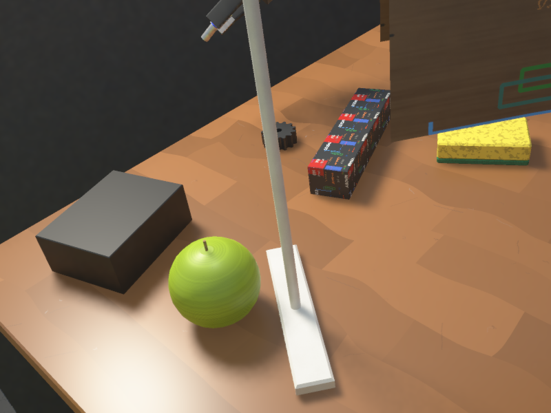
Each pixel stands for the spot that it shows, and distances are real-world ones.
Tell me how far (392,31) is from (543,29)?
0.328ft

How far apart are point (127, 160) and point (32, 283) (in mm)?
472

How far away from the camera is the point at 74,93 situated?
0.901m

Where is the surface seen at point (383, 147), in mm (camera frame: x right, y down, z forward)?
(131, -71, 693)

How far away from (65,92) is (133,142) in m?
0.160

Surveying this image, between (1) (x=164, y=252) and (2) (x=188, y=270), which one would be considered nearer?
(2) (x=188, y=270)

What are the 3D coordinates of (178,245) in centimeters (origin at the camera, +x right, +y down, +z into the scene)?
(-10.1, 4.0, 59.4)

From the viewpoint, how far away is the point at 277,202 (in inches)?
16.49

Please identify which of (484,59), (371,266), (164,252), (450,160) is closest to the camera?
(484,59)

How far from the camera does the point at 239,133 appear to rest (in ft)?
2.504

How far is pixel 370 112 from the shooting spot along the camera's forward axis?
0.690m

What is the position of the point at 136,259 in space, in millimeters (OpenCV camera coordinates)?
(-133, 51, 551)

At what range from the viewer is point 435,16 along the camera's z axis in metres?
0.348

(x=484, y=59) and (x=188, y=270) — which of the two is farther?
(x=188, y=270)

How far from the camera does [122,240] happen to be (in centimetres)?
53.3

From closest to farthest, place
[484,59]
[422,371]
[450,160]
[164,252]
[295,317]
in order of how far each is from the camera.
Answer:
[484,59] → [422,371] → [295,317] → [164,252] → [450,160]

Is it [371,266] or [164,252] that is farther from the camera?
[164,252]

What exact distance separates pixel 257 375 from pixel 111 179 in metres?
0.283

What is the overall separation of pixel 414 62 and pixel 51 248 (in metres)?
0.384

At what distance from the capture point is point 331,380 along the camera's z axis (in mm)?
428

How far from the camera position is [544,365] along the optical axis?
42.9cm

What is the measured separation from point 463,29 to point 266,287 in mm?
282

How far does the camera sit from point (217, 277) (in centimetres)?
45.4
